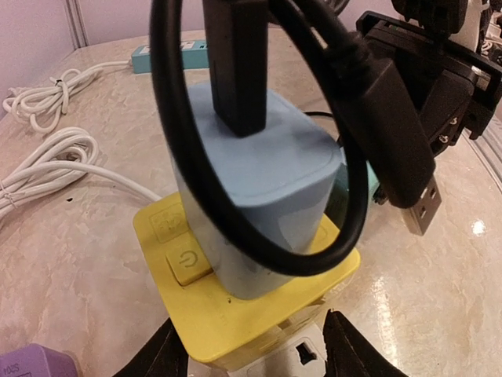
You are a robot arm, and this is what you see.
| left-right and up-down from the gripper's centerline to the purple power strip (centimetres) | 11 left, then 5 down |
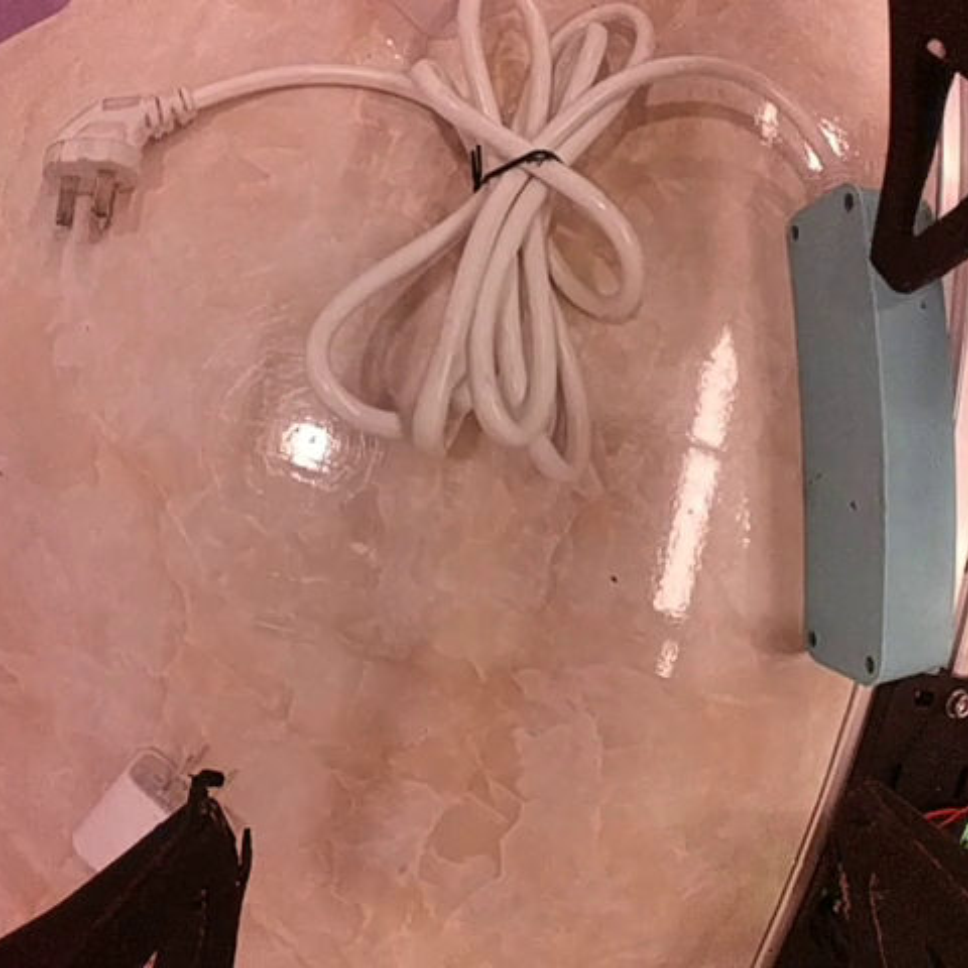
| left-right and up-down from the gripper's centerline to the plug (centimetres) | 15 left, then 10 up |
